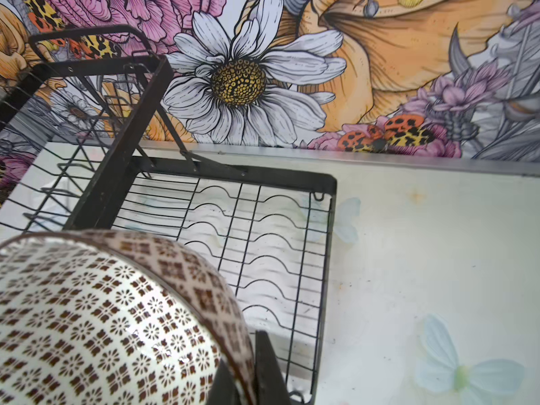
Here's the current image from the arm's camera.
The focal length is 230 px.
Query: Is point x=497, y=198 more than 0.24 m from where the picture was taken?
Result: yes
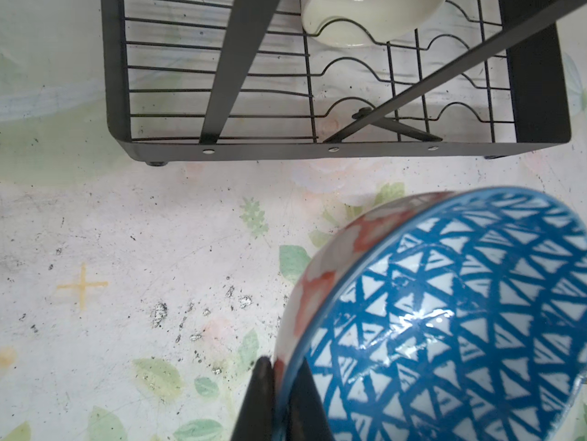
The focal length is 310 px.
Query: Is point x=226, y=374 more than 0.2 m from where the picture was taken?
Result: yes
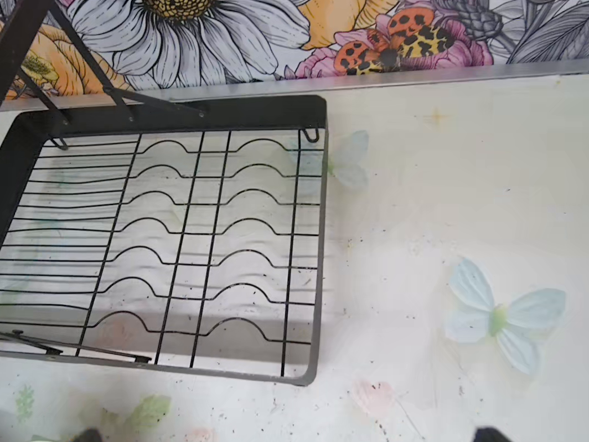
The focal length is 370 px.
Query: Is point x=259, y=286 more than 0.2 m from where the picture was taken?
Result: yes
